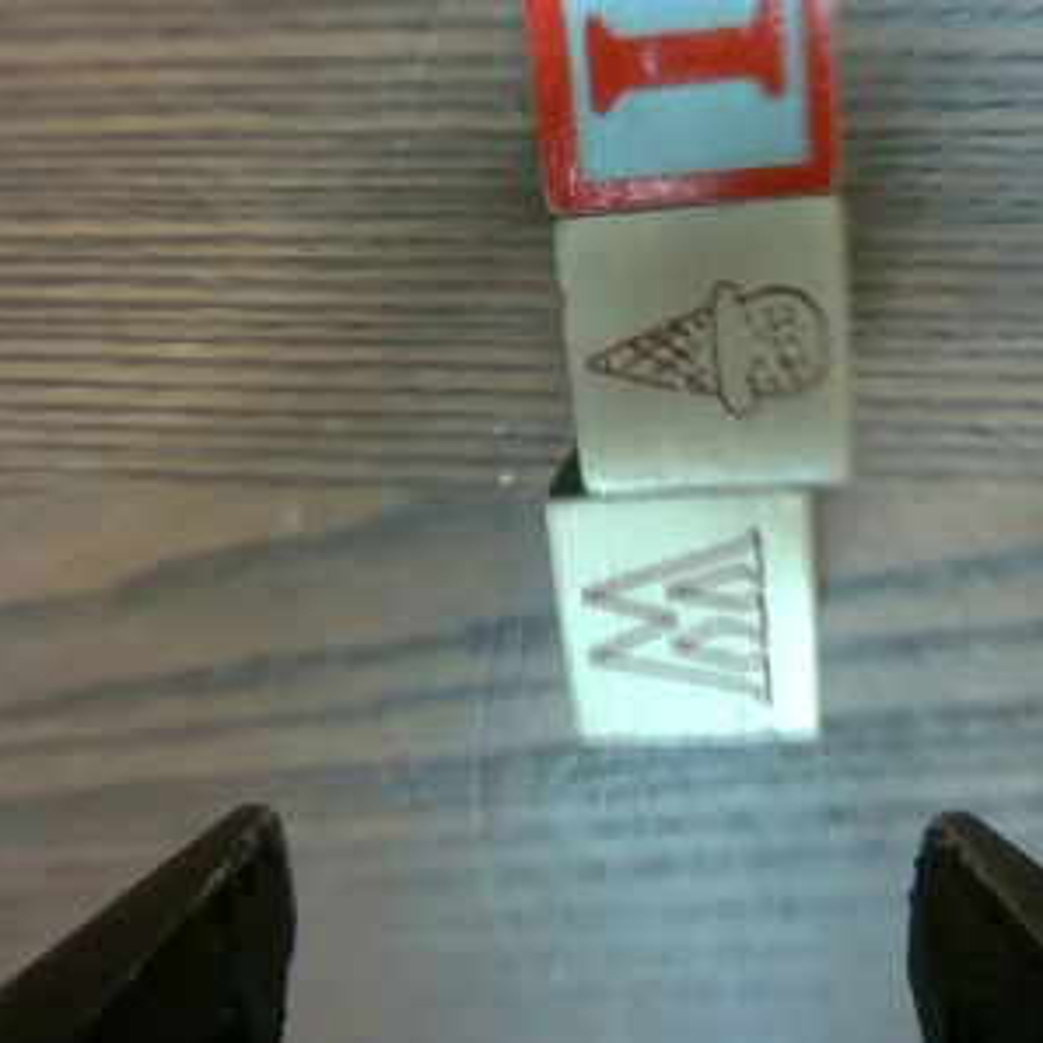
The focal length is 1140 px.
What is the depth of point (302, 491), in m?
0.163
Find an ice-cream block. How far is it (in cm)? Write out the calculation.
Pixel: (701, 288)
Endpoints: (698, 211), (722, 483)
Span in pixels = sqrt((722 - 698)^2 + (483 - 211)^2) = 273 px
True span: about 2.9 cm
Distance from the camera = focal length * true span / span in pixels = 1140 * 2.9 / 273 = 12.1 cm
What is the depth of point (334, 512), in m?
0.163
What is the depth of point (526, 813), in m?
0.173
